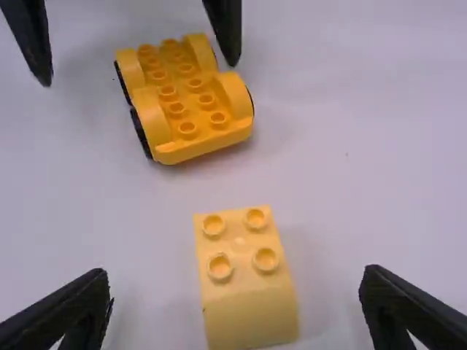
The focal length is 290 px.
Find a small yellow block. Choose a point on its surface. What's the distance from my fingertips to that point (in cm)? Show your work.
Where the fingertips would meet: at (236, 283), depth ≈ 9.5 cm
Small yellow block: at (249, 300), depth ≈ 9.5 cm
Forward = object depth − fingertip depth = 9.5 − 9.5 = 0.0 cm
Right of the fingertips ≈ 0.4 cm
Down from the fingertips ≈ 0.6 cm
Total distance = √(forward² + right² + down²) = √(0.0² + 0.4² + 0.6²) = 0.7 cm
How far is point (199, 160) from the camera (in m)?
0.157
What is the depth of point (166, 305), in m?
0.113
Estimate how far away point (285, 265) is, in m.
0.103
